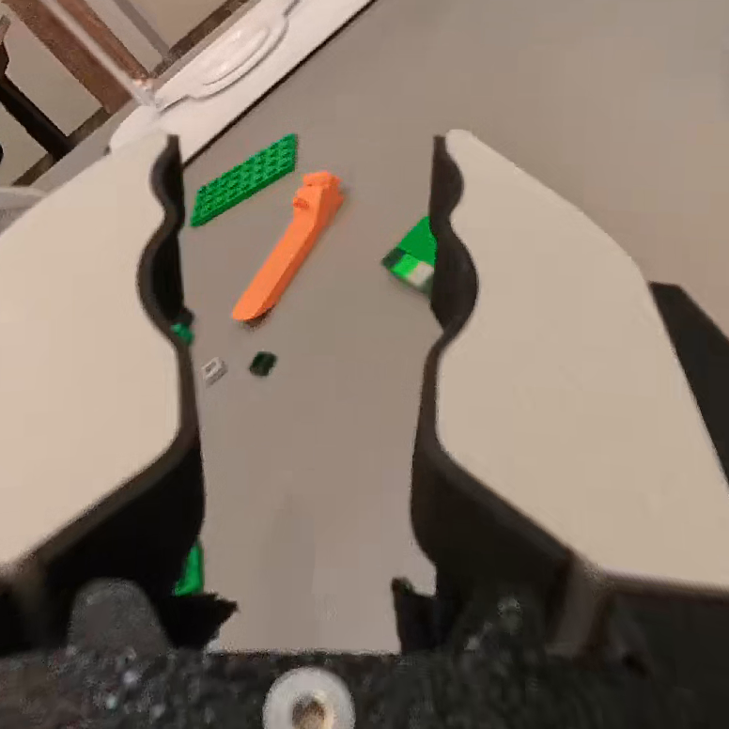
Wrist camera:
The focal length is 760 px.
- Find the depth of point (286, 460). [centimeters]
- 23.7 centimeters.
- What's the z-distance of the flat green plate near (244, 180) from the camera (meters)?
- 0.364 meters.
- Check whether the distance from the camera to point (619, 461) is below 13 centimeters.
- Yes.
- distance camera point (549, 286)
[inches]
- 3.7 inches.
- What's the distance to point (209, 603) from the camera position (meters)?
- 0.219 meters.
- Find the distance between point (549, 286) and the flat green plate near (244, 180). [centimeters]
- 29.4 centimeters.
